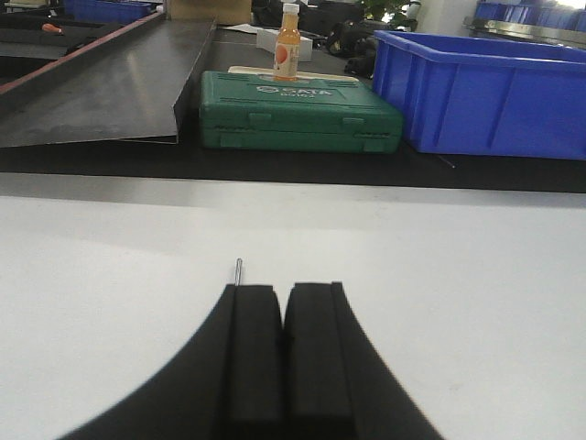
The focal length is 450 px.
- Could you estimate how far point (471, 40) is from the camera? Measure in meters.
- roughly 1.040 m
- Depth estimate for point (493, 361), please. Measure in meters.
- roughly 0.413 m
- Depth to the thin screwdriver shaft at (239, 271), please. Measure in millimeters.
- roughly 499 mm
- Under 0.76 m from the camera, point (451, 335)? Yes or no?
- yes
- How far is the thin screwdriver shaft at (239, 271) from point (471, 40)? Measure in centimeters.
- roughly 84.5 cm
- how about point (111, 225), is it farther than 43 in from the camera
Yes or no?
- no
